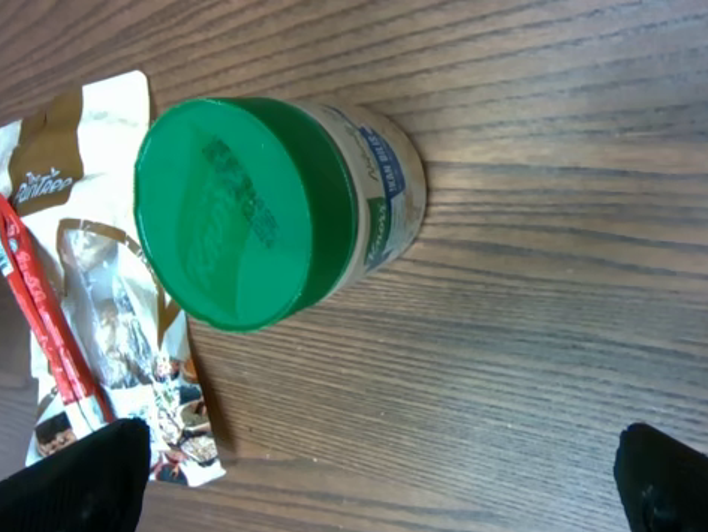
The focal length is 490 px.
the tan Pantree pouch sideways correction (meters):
left: 0.173
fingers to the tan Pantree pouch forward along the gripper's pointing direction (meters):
0.186
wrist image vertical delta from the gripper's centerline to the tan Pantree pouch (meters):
up: 0.021
